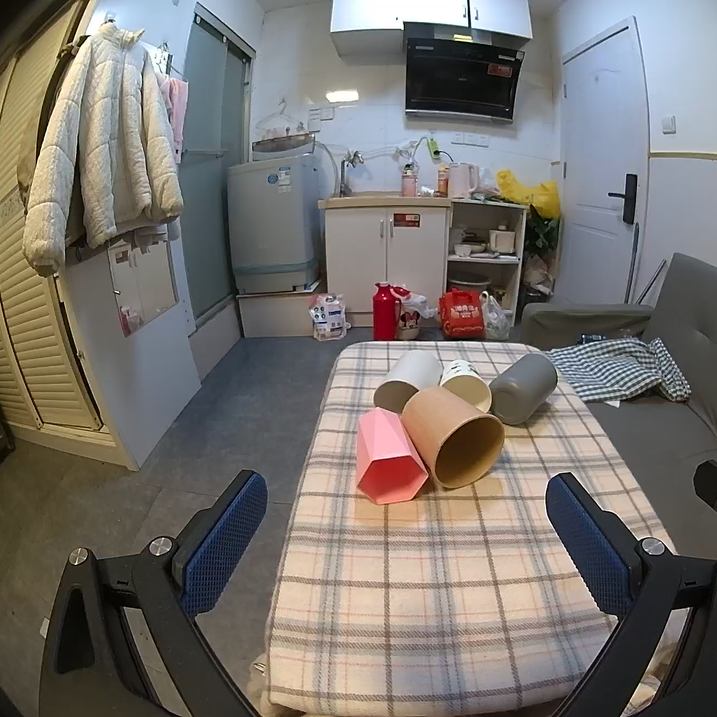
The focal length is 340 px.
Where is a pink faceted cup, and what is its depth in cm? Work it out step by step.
Position in the image: (388, 461)
Opposite edges: (356, 473), (412, 443)
Apparent size = √((412 - 356)² + (473 - 443)²) = 64 px
Actual size ≈ 6.1 cm
Depth = focal length · actual size / apparent size = 340 · 6.1 / 64 = 32.4 cm
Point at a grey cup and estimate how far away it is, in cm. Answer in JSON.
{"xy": [523, 389], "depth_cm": 41.7}
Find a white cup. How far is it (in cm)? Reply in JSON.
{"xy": [410, 381], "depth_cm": 41.1}
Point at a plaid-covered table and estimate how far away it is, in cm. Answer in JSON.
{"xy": [445, 607], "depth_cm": 22.9}
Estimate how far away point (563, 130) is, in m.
1.682
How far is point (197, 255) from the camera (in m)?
1.427
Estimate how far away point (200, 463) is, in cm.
103.3
